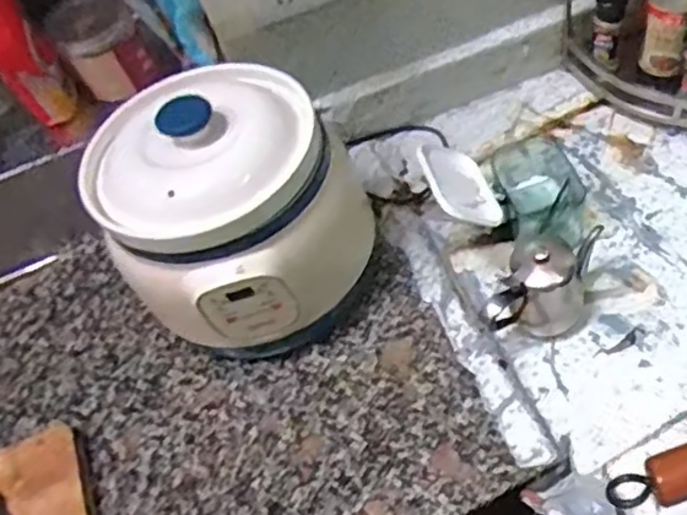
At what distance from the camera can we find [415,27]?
839mm

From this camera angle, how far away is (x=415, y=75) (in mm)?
862

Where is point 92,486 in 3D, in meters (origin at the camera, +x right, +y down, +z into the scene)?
(-0.218, 0.206, 0.729)

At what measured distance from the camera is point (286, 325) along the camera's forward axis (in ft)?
2.311

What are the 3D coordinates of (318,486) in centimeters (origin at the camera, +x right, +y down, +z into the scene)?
(-1.8, 20.6, 67.7)

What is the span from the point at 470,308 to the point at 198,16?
417 mm

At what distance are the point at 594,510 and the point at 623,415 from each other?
0.310ft

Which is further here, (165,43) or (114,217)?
(165,43)

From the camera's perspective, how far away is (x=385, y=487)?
659mm

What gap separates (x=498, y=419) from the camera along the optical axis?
26.05 inches

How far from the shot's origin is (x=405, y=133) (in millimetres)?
923

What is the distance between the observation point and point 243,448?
2.358 ft

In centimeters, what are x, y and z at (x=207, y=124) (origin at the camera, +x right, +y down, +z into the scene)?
(-11.2, -11.7, 66.2)

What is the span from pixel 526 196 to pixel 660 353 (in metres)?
0.240

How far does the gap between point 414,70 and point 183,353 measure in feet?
1.348

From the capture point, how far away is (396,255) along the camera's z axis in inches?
31.46

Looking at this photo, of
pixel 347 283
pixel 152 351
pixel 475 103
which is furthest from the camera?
pixel 475 103

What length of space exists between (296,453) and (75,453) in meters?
0.198

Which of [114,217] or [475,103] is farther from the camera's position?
[475,103]

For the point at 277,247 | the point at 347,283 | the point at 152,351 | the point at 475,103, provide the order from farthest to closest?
the point at 475,103
the point at 152,351
the point at 347,283
the point at 277,247

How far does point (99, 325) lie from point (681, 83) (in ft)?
2.334

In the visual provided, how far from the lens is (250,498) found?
0.687 m

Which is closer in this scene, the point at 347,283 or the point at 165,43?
the point at 347,283
